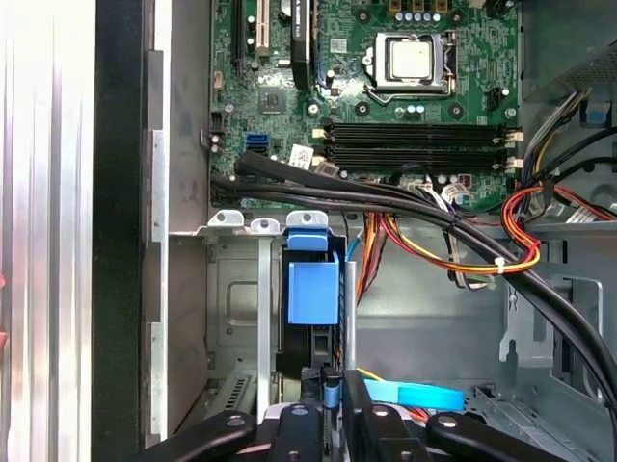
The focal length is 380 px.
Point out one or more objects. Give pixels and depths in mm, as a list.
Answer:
- drive cage (237, 290): 313 mm

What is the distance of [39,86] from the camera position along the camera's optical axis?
318mm

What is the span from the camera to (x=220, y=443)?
0.094m

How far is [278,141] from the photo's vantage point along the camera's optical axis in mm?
300

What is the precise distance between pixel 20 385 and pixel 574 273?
1.413ft

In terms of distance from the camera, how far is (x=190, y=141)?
252 mm

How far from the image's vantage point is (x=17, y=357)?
1.040ft

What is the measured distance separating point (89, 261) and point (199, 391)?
0.476 ft

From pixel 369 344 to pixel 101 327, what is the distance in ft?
0.731

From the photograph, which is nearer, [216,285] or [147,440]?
[147,440]

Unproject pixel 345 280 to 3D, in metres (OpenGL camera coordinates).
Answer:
(0.016, -0.020, -0.171)

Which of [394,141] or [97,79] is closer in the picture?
[97,79]

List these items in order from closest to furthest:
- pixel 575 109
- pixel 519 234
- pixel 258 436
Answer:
1. pixel 258 436
2. pixel 519 234
3. pixel 575 109

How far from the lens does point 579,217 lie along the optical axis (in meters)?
0.261

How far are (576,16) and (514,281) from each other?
0.601ft

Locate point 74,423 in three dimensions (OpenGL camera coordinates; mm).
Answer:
(-199, -160, -319)

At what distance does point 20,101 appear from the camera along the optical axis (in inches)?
12.49

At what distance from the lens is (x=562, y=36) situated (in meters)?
0.264
